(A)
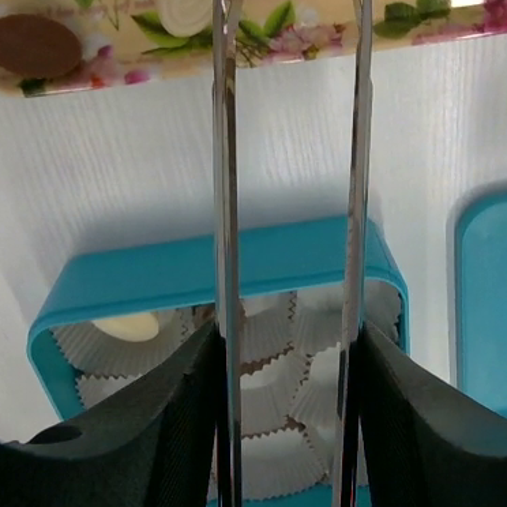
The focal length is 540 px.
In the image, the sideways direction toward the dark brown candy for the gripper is left.
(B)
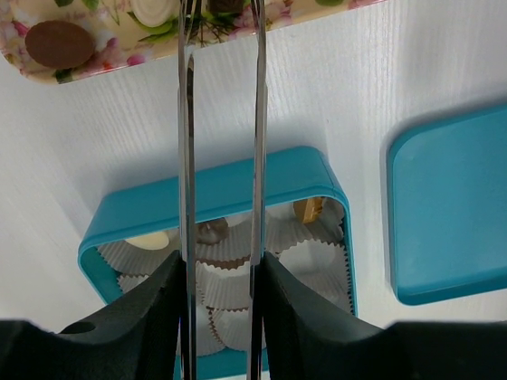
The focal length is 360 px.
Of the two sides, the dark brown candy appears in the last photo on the left.
